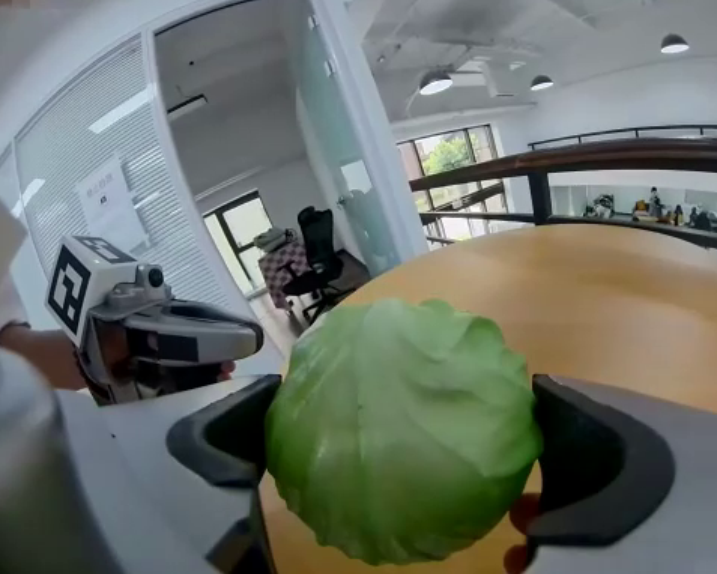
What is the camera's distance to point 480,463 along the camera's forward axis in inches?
2.71

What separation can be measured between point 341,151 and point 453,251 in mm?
1140

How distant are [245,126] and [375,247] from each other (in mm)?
3332

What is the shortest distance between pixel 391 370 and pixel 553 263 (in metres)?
0.518

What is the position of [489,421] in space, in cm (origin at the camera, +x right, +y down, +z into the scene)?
(5.1, 5.7, 7.7)

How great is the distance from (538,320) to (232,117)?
4.514 m

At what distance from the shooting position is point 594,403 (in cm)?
5.3

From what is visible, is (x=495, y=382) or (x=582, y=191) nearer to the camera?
(x=495, y=382)

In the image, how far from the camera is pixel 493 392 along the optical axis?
0.274ft

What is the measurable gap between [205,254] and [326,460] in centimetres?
125.5

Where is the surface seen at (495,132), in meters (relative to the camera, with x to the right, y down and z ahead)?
(3.743, -4.391, 4.795)

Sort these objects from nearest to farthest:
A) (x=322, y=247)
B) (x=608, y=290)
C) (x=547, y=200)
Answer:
(x=608, y=290) → (x=547, y=200) → (x=322, y=247)

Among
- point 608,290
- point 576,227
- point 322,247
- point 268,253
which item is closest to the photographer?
point 608,290

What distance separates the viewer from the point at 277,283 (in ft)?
8.895

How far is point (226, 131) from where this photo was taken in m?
3.037

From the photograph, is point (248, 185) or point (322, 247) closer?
point (322, 247)

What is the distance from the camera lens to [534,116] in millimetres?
4149

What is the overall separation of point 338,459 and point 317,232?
2.435m

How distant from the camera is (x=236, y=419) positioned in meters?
0.086

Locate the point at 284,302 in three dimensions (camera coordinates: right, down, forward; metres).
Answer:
(-0.898, 0.197, 2.786)

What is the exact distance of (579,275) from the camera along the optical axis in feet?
1.043

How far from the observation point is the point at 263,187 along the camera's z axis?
3.736 metres

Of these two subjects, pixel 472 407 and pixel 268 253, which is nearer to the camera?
pixel 472 407
